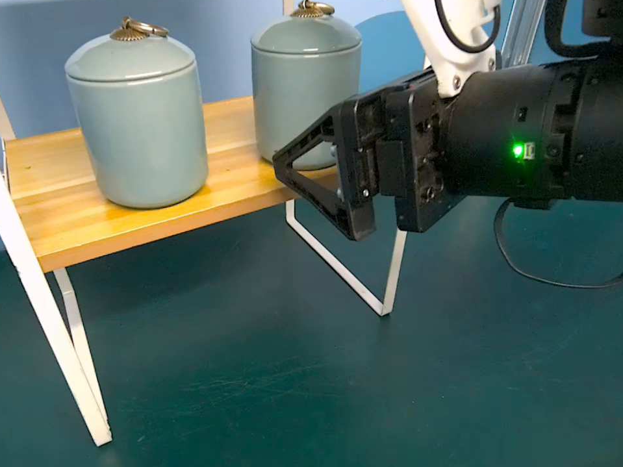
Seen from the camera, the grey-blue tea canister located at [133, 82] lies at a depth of 0.230 m.
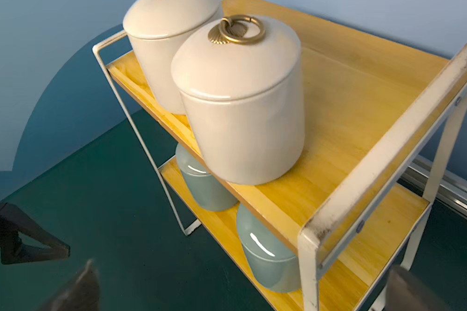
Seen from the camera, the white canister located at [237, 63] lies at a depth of 0.157 m.
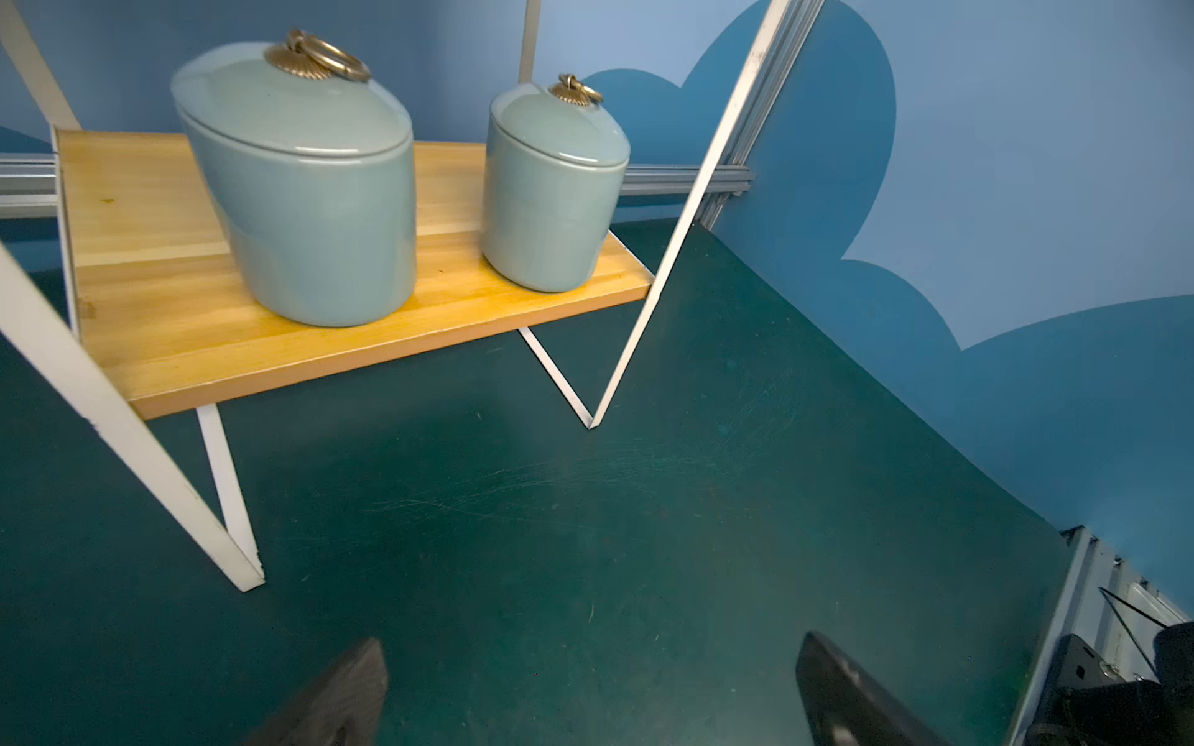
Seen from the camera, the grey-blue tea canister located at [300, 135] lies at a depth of 0.139 m.
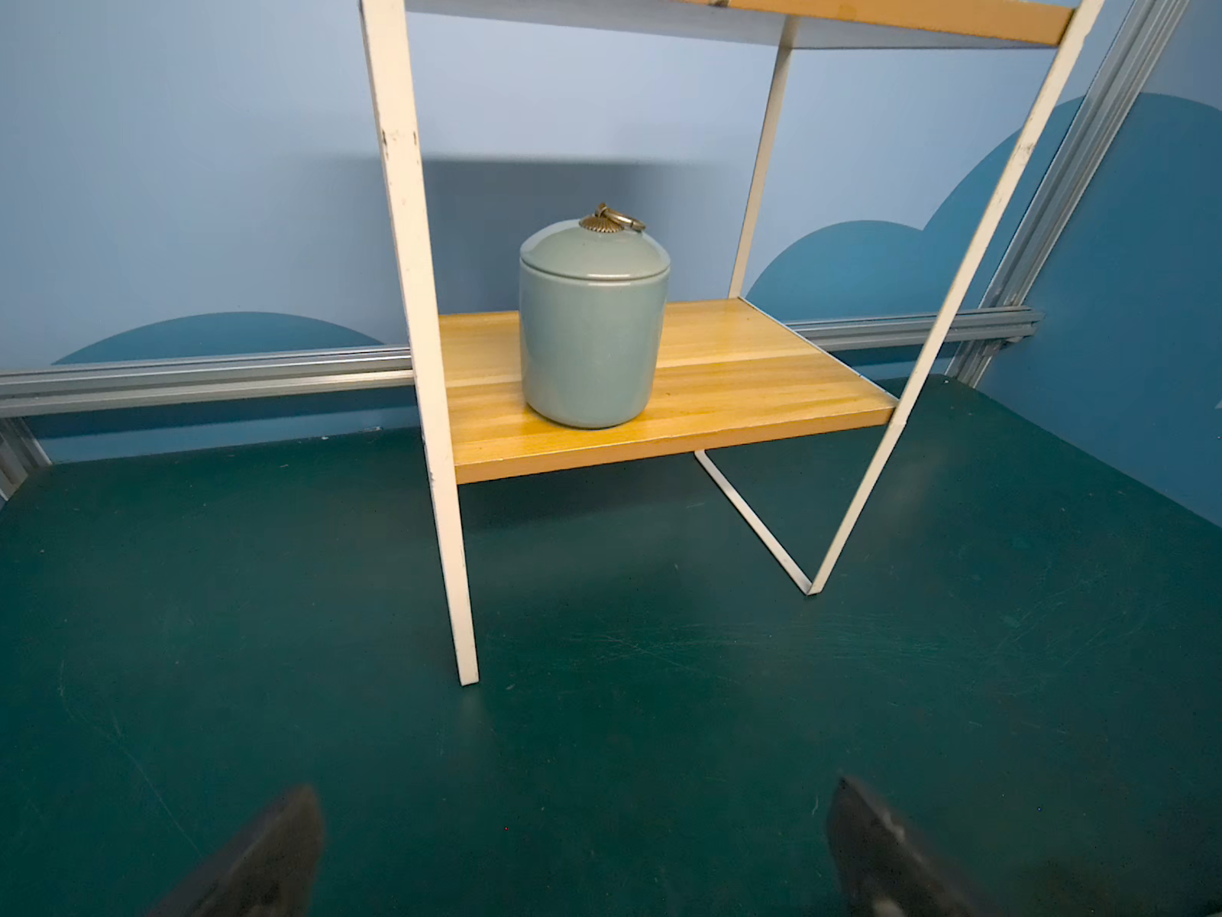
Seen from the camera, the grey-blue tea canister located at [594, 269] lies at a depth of 0.220 m.
